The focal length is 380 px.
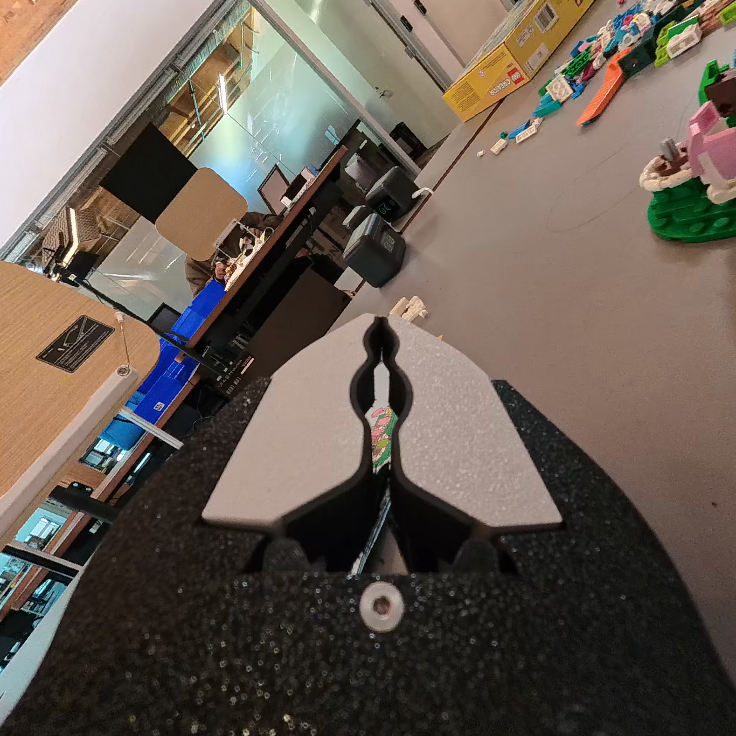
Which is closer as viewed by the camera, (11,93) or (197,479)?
(197,479)

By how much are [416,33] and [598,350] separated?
4937 mm

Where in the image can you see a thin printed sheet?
(383, 431)

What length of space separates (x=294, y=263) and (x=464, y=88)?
1.313 meters

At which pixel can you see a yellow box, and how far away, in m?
(511, 58), 0.471 m

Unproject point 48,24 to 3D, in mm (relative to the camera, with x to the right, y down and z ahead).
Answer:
(-2449, -2637, 2779)

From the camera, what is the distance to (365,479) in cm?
7.5

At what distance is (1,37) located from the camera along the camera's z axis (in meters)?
2.712

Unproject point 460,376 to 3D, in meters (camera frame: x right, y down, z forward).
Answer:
(0.024, 0.002, 0.096)

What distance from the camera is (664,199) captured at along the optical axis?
163 millimetres

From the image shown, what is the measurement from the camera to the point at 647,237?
0.566 feet

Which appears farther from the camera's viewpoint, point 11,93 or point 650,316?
point 11,93

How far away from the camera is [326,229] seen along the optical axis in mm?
3926

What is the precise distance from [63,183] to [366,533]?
4217mm

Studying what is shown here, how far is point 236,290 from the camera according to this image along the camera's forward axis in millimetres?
1634

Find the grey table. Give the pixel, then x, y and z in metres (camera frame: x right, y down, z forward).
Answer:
(560,334), at (0.094, -0.017, 0.182)

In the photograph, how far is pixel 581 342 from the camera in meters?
0.169

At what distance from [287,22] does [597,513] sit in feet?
16.135

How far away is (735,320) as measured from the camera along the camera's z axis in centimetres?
12.3
